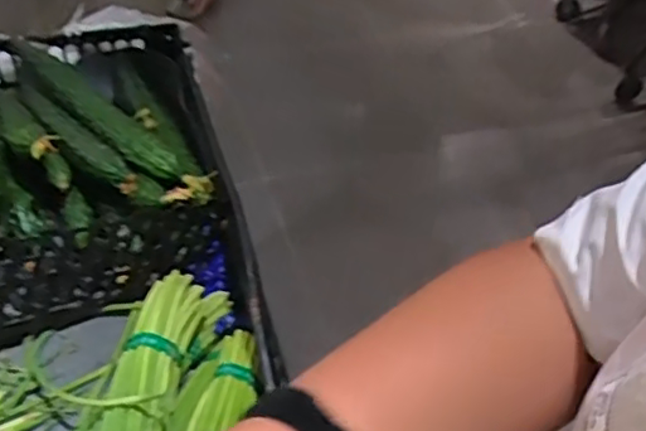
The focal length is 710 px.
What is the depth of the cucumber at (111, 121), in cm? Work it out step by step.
Endpoints: (20, 45), (180, 178)
Real size ≈ 21.6 cm
Size in pixels = √((180 − 20)² + (178 − 45)²) = 208 px
Depth = focal length × real size ÷ size in pixels = 710 × 21.6 ÷ 208 = 73.7 cm
